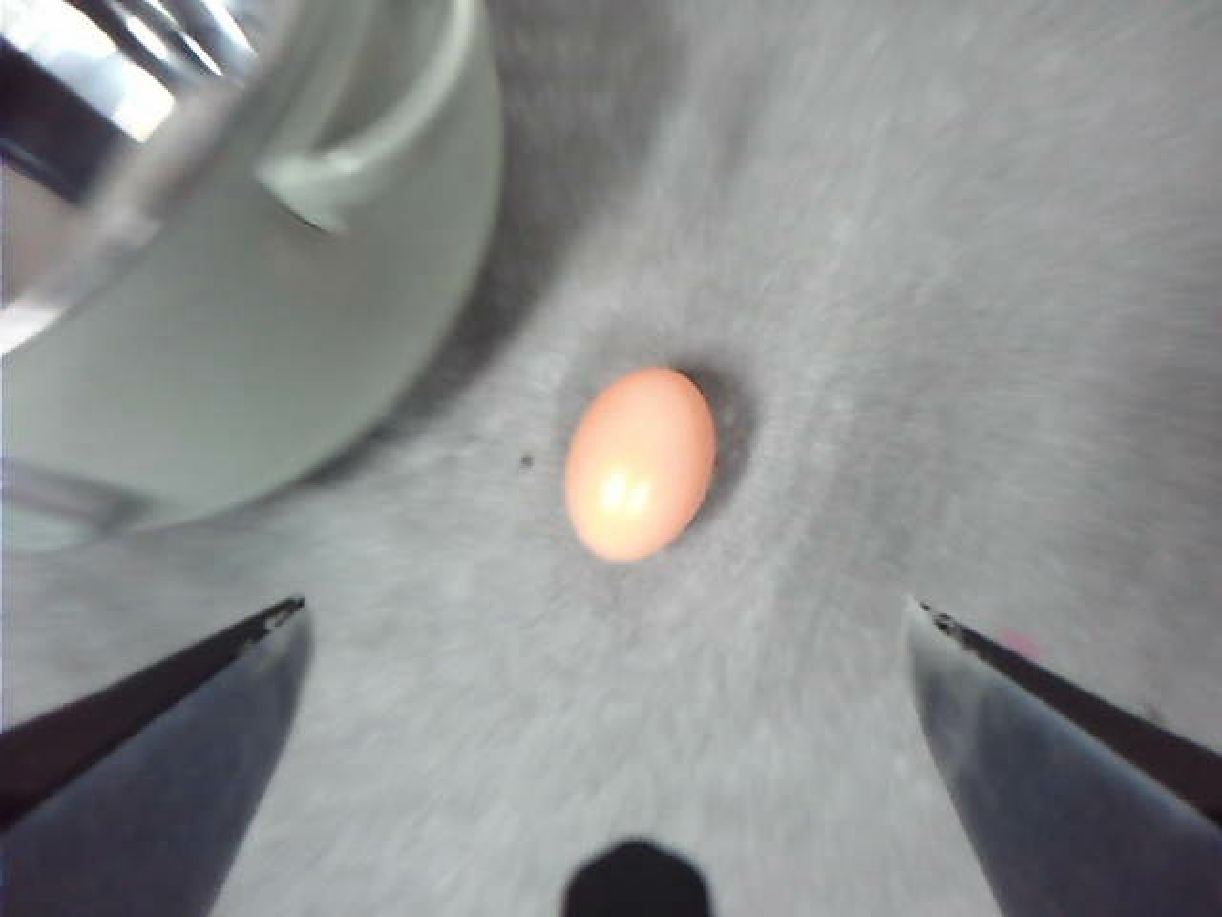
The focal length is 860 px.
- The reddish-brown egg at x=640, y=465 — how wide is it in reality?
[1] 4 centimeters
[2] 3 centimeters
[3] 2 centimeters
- 1
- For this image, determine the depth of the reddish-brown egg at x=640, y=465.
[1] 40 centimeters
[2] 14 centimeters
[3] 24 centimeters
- 3
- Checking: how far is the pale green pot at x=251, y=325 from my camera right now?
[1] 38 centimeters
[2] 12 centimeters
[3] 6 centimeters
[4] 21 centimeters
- 4
